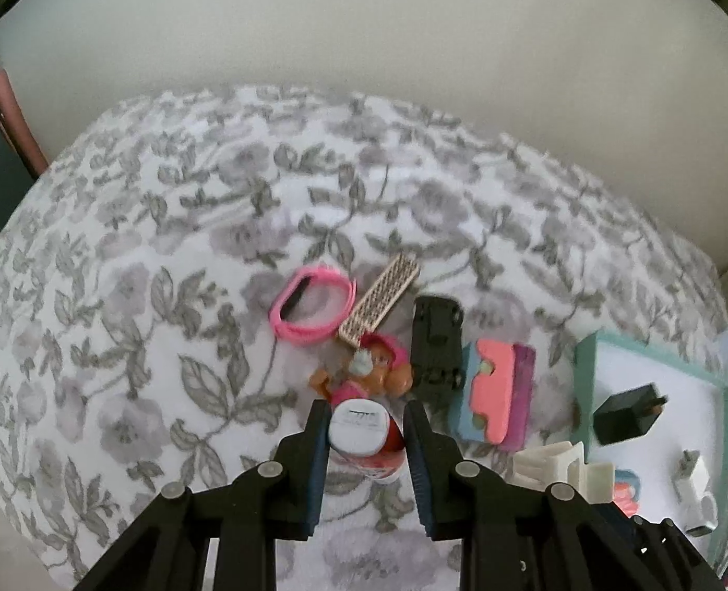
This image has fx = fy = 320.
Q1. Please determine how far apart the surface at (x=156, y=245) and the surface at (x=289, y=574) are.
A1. About 300 mm.

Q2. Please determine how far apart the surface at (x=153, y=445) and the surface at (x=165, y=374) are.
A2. About 56 mm.

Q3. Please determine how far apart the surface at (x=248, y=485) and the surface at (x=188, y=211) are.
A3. About 295 mm.

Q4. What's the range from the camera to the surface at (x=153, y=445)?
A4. About 179 mm.

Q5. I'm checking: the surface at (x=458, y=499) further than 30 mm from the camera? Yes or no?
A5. Yes.

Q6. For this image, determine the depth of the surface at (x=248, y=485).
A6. About 67 mm.

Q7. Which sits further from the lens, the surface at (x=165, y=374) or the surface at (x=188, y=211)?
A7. The surface at (x=188, y=211).

